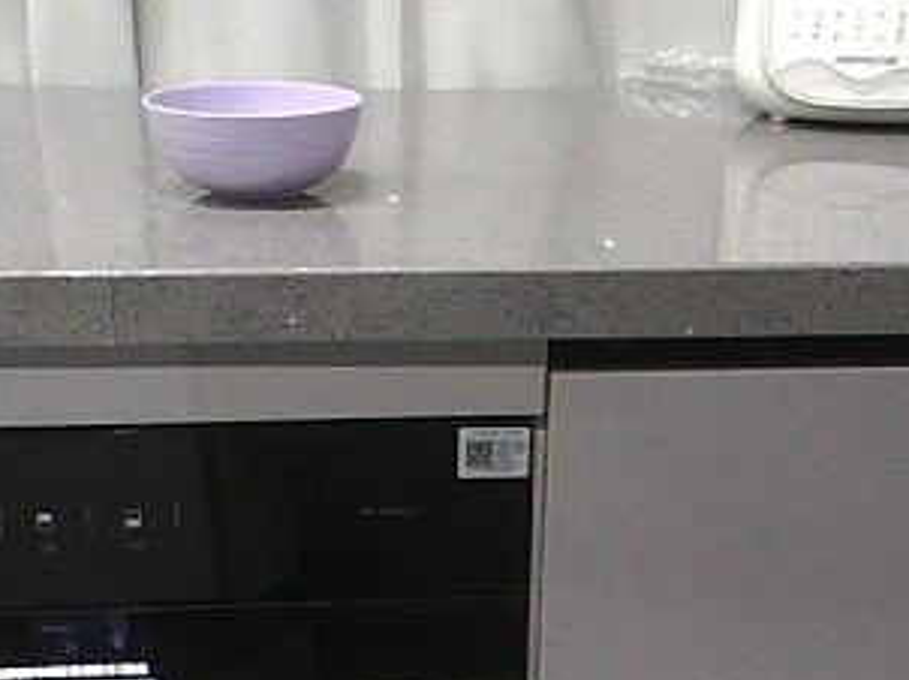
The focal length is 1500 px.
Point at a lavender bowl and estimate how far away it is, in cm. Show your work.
Pixel: (248, 139)
Edge pixels: (158, 141), (350, 141)
Apparent size = 350 − 158 = 192 px
Real size ≈ 11.3 cm
Distance = focal length × real size / apparent size = 1500 × 11.3 / 192 = 88.3 cm
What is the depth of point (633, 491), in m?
0.84
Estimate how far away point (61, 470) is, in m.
0.81
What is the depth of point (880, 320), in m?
0.80
